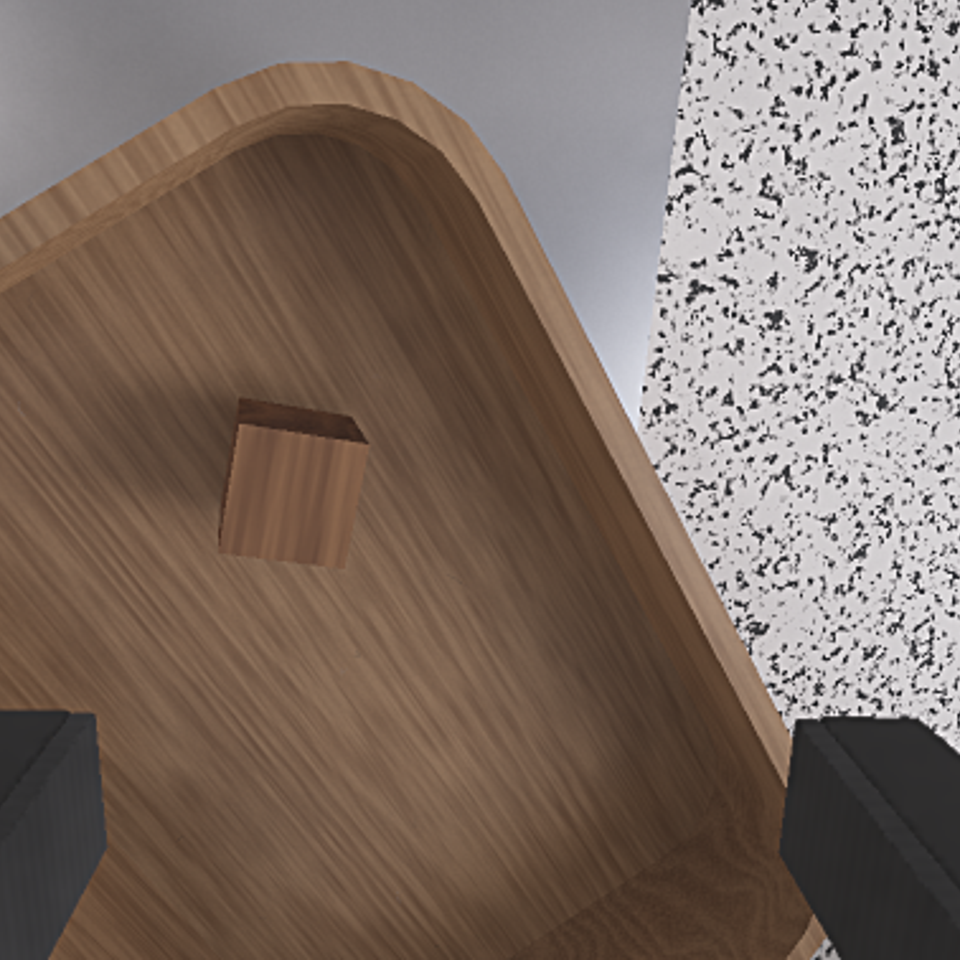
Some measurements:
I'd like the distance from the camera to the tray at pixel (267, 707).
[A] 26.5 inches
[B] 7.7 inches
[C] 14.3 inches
B
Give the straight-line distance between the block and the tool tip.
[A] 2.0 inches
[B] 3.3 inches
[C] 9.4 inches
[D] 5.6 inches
B
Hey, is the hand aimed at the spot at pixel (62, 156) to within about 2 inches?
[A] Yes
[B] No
B
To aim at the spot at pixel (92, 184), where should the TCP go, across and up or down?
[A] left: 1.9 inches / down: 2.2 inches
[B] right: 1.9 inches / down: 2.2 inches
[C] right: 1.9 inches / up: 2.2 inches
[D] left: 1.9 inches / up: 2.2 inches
D
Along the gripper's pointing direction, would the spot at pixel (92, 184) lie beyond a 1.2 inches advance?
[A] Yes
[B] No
A
